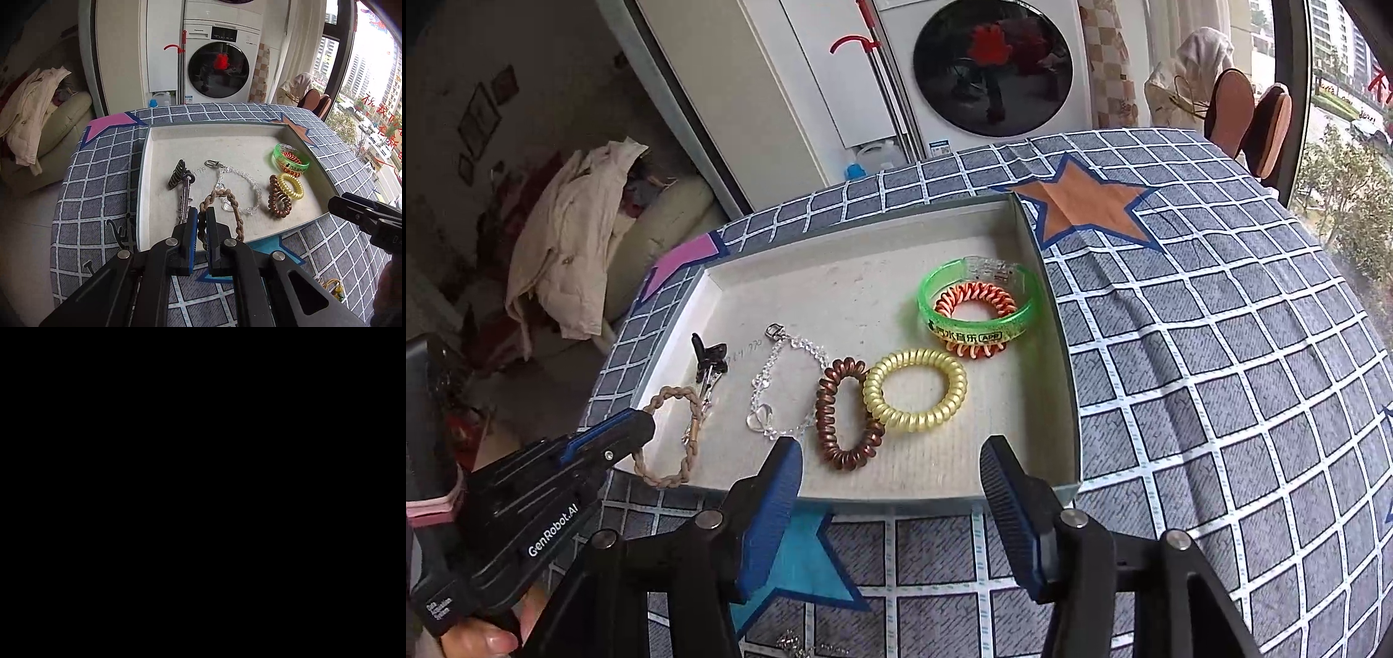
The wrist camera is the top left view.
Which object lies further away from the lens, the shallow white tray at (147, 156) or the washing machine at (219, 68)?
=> The washing machine
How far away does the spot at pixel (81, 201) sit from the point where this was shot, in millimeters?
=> Around 185 millimeters
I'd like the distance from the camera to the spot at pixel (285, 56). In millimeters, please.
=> Around 1042 millimeters
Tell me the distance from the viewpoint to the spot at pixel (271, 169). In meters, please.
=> Around 0.247 meters
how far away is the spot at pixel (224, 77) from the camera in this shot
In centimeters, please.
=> Around 106.6 centimeters
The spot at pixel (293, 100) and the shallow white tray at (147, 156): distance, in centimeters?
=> Around 106.9 centimeters
